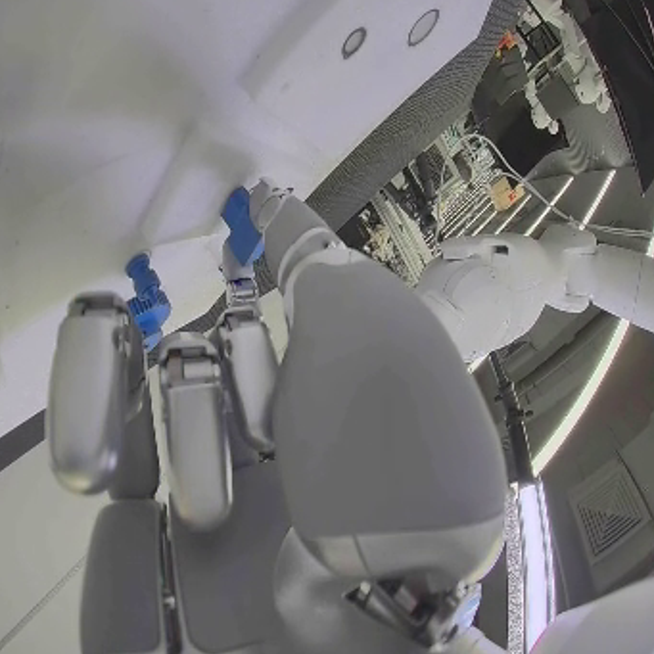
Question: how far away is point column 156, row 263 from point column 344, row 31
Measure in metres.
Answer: 0.137

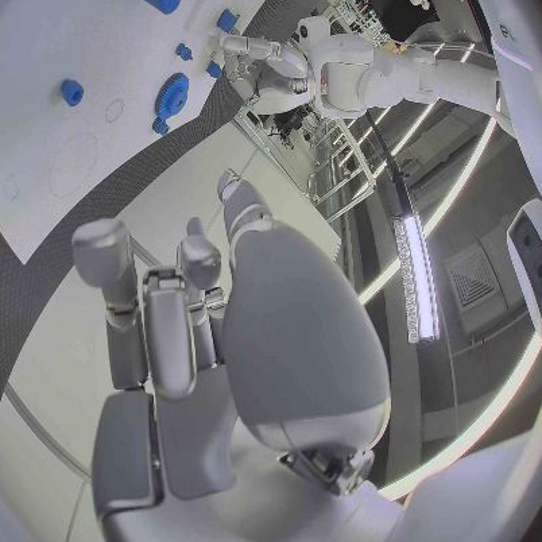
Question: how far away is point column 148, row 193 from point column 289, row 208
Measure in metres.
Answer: 0.956

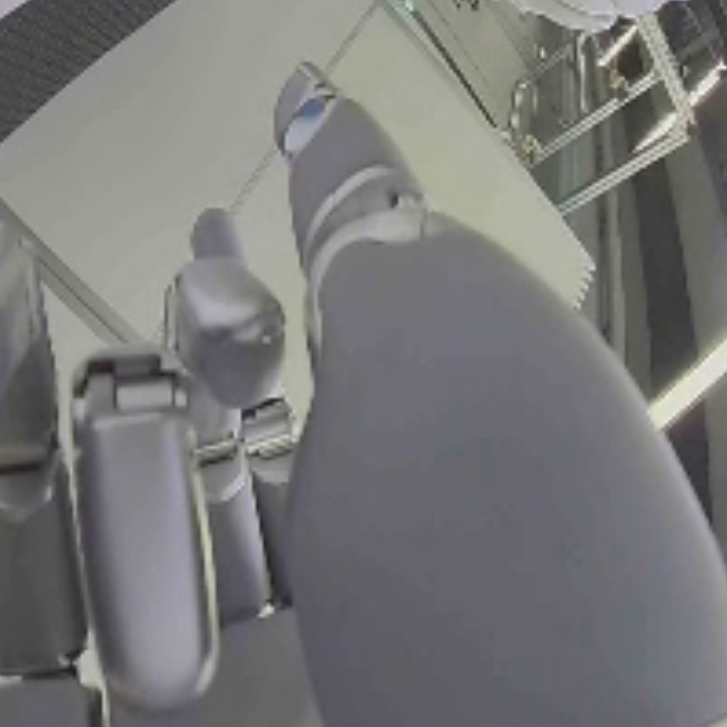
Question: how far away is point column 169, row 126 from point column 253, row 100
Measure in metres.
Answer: 0.243

